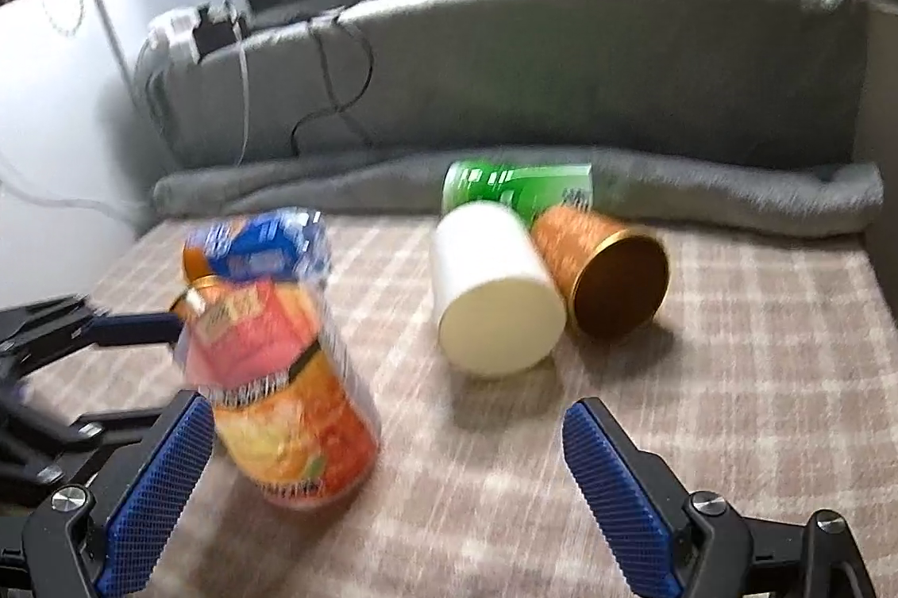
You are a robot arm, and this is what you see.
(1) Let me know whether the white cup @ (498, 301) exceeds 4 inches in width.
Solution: No.
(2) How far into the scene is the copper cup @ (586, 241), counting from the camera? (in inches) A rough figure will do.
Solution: About 11 inches.
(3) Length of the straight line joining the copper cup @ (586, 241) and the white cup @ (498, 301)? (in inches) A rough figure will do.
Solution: About 3 inches.
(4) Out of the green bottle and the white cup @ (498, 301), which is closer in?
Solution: The white cup.
